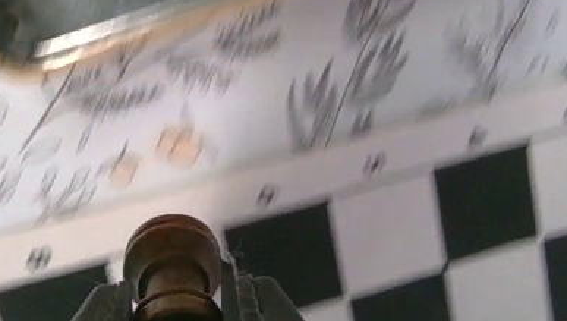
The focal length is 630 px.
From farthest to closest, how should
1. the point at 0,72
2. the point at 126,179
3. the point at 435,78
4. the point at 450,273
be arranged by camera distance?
the point at 450,273, the point at 435,78, the point at 126,179, the point at 0,72

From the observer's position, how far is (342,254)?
8.70 inches

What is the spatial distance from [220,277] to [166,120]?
10.3 centimetres

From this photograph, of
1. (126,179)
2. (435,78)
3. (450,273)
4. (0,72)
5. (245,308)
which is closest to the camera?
(245,308)

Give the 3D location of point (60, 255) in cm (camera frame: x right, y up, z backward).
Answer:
(-6.9, -3.0, -19.0)

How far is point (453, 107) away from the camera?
221 millimetres

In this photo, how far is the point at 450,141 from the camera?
223mm

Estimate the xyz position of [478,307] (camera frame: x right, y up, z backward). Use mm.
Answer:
(67, -51, -244)

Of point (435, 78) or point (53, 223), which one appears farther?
point (435, 78)

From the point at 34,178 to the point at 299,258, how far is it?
0.296ft

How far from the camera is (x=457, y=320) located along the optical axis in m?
0.242

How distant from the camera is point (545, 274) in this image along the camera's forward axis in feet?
0.818

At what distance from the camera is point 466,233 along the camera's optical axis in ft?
0.769

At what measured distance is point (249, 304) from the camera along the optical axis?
0.081 meters

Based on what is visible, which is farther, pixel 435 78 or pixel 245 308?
pixel 435 78

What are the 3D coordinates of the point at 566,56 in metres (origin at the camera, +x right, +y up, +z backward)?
(0.095, 0.036, -0.229)

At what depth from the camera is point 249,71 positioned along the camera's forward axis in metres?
0.196

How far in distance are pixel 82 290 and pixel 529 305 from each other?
0.160 metres

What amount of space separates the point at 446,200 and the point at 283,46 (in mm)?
79

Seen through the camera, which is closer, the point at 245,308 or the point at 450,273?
the point at 245,308

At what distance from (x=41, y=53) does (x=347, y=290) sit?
0.421ft

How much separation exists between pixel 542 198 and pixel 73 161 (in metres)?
0.163

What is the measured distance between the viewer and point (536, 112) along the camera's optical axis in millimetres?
231
